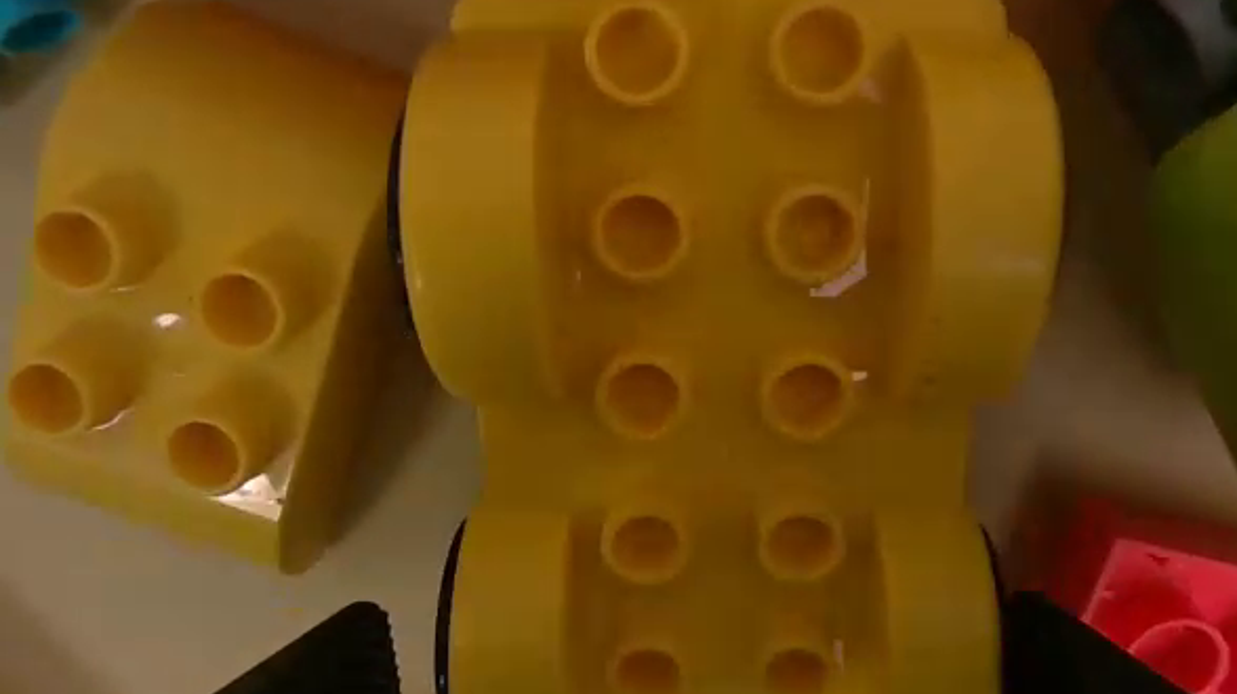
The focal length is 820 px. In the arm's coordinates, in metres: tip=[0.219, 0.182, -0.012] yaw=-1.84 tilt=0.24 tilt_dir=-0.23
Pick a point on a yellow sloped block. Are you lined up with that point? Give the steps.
Yellow sloped block: at (179, 284)
Where the gripper would land: (695, 644)
Error right in the picture ≈ -0.051 m
Error up in the picture ≈ 0.043 m
Picture right, in the arm's axes = (cos(yaw), sin(yaw)) = (cos(-1.84), sin(-1.84)) = (-0.266, -0.964)
Picture up, in the arm's axes = (-sin(yaw), cos(yaw)) = (0.964, -0.266)
Move = error right × picture right + error up × picture up = -0.051 × (-0.266, -0.964) + 0.043 × (0.964, -0.266) = (0.055, 0.038) m
Target = tip + move = (0.219, 0.182) + (0.055, 0.038) = (0.274, 0.220) m
Length of the move = √(0.055² + 0.038²) = 0.067 m
Lined up (within 0.02 m)? 0.067 ≥ 0.02, so no
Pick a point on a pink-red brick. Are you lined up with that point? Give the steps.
Pink-red brick: at (1231, 642)
Where the gripper would land: (695, 644)
Error right in the picture ≈ 0.068 m
Error up in the picture ≈ -0.005 m
Picture right, in the arm's axes = (cos(yaw), sin(yaw)) = (cos(-1.84), sin(-1.84)) = (-0.266, -0.964)
Picture up, in the arm's axes = (-sin(yaw), cos(yaw)) = (0.964, -0.266)
Move = error right × picture right + error up × picture up = 0.068 × (-0.266, -0.964) + (-0.005) × (0.964, -0.266) = (-0.023, -0.064) m
Target = tip + move = (0.219, 0.182) + (-0.023, -0.064) = (0.196, 0.118) m
Length of the move = √((-0.023)² + (-0.064)²) = 0.068 m
Lined up (within 0.02 m)? 0.068 ≥ 0.02, so no
